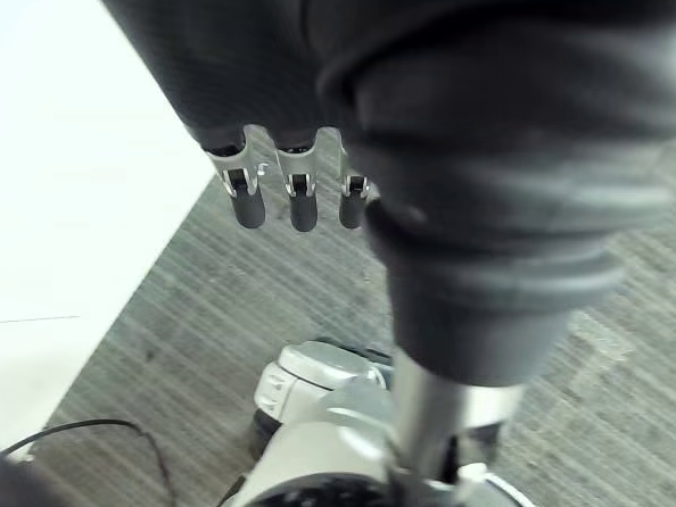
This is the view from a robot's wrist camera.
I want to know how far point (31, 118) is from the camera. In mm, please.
283 mm

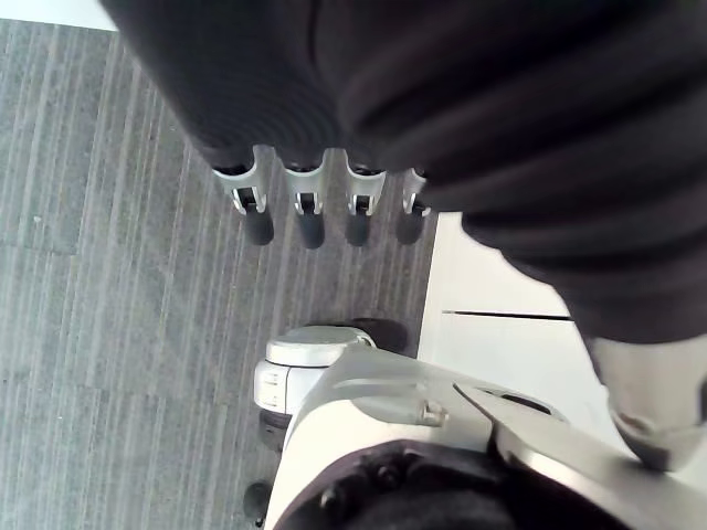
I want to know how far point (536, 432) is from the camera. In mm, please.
87 mm

